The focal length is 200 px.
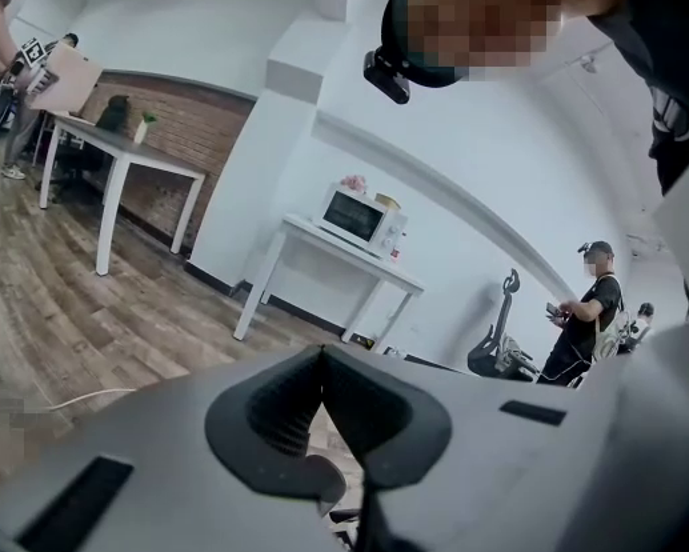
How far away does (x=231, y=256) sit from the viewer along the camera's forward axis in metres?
1.258

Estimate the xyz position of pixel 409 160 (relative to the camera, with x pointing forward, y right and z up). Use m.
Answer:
(1.270, 0.487, 0.805)

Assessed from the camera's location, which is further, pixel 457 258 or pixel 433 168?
pixel 457 258

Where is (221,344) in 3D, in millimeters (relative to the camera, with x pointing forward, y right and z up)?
(938, -638, -386)

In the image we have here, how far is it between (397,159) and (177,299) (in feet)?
5.844

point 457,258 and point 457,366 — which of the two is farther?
point 457,366

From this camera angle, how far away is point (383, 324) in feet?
5.576

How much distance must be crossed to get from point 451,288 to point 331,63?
74.30 inches

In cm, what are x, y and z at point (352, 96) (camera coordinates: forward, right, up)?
(103.0, 9.1, 118.4)

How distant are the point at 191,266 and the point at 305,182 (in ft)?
3.522

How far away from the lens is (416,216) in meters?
1.456

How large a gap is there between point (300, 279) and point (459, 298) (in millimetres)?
1373

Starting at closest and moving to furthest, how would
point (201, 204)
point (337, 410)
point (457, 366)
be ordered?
point (337, 410)
point (201, 204)
point (457, 366)

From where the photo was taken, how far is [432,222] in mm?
1478

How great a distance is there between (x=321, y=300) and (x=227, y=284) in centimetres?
73.3

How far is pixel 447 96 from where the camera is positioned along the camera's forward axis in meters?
1.066

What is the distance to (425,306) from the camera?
1.681m

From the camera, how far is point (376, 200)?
3.244 feet

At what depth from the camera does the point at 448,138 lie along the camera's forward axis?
1.164 metres

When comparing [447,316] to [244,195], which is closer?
[244,195]

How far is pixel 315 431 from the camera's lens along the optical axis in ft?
2.629

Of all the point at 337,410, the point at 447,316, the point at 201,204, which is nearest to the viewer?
the point at 337,410

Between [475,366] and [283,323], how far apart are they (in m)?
1.567
